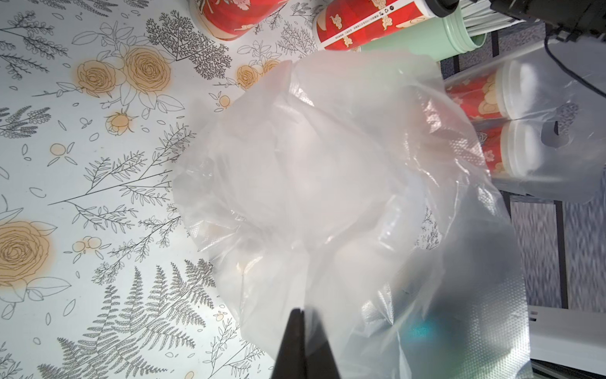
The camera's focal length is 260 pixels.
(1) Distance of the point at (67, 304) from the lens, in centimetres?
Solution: 21.7 cm
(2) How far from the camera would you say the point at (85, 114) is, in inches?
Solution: 8.5 in
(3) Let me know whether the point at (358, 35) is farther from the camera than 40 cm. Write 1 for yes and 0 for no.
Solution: 0
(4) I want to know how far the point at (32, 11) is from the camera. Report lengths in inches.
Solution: 7.6 in
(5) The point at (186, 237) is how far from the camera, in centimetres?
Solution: 27.2 cm
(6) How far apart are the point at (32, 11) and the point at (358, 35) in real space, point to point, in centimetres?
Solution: 31.5 cm
